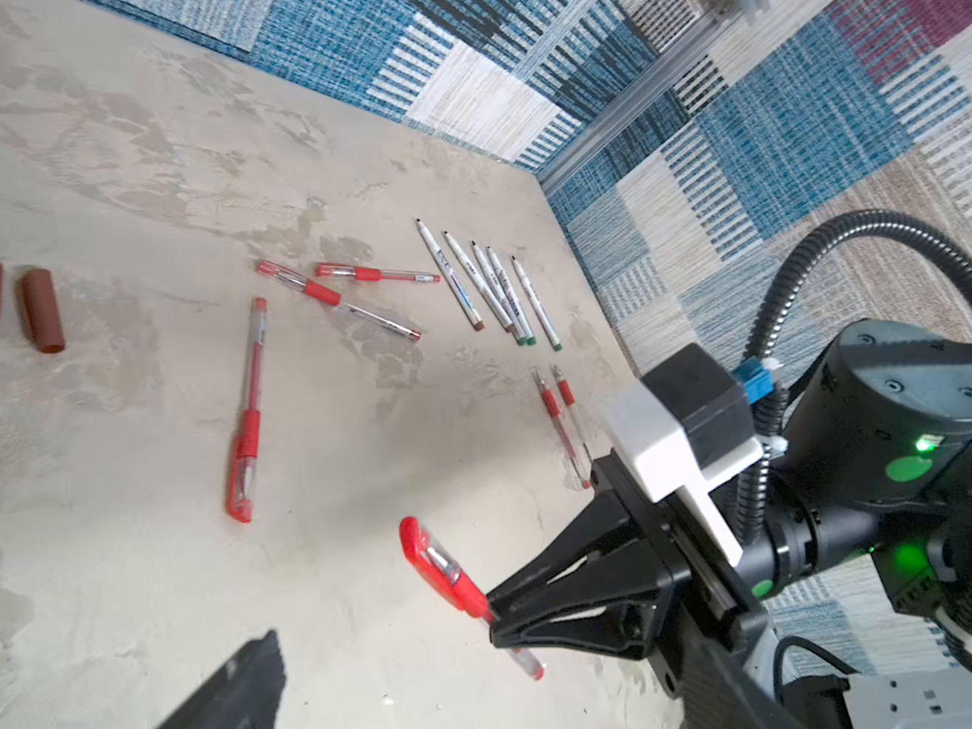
From the fingertips, how far forward (along the gripper axis) is the red pen at <244, 459>? I need it in inches. A rough figure will do.
7 inches

Does reaching the red pen at <244, 459> mean moving the hand left or right?
Left

